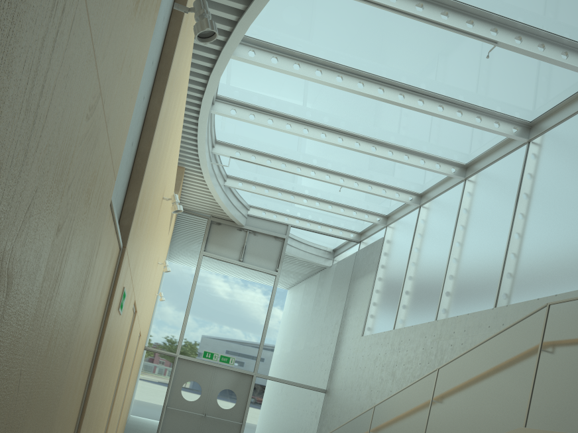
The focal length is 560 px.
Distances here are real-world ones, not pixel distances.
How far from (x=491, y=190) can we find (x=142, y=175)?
732 centimetres

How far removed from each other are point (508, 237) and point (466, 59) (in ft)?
8.08

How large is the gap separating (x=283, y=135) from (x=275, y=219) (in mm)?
4505

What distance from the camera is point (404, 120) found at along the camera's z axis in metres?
9.39

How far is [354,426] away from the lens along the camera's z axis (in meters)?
7.37

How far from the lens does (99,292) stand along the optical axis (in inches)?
104

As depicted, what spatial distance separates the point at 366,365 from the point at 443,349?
3.21m

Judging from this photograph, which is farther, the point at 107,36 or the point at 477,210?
the point at 477,210

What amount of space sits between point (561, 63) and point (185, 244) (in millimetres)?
9277

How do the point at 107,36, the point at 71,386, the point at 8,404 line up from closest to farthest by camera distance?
the point at 8,404 → the point at 107,36 → the point at 71,386

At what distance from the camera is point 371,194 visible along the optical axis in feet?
41.3

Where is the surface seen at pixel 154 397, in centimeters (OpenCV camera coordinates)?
(-324, 424, 1289)

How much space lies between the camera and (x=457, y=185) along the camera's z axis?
10.7 metres

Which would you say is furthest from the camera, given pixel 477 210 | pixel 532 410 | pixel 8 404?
pixel 477 210

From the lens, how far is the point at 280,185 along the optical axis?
13.0 m

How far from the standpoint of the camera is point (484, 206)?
31.0 feet

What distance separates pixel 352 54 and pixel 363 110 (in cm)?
140

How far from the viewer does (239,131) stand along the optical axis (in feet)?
35.3

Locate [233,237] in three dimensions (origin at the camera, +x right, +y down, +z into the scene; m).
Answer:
(-1.39, 0.53, 14.53)

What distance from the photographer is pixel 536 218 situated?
793cm

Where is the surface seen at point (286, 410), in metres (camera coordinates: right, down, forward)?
(-0.05, 4.80, 13.56)

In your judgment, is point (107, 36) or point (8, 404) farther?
point (107, 36)

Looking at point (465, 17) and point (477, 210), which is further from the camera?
point (477, 210)
